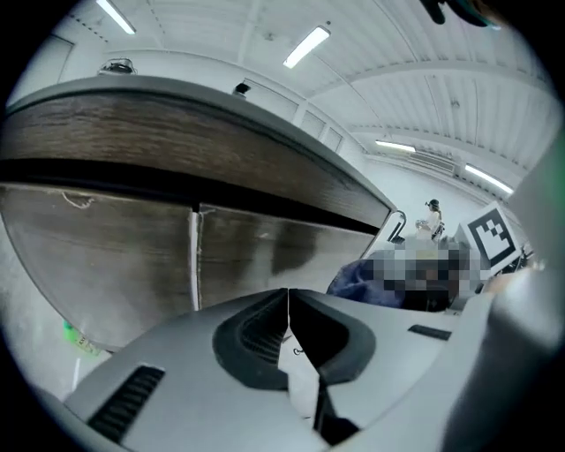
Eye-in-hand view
Prompt: Say which is nearer to the lens: point (293, 259) or point (400, 199).
Response: Point (293, 259).

Prompt: Quick sanity check: point (189, 220) more than 0.24 metres out from the camera? Write 1 for yes and 0 for no.
Response: 0

Prompt: distance camera point (317, 113)
A rough figure will do.
Response: 3.1 metres.

Prompt: How far into the scene is point (372, 178), counting from the camera? A rough figure will do.
Response: 4.1 metres.

Prompt: how far apart point (294, 225) and point (189, 220)
A rough figure will do.
Response: 0.1 metres.

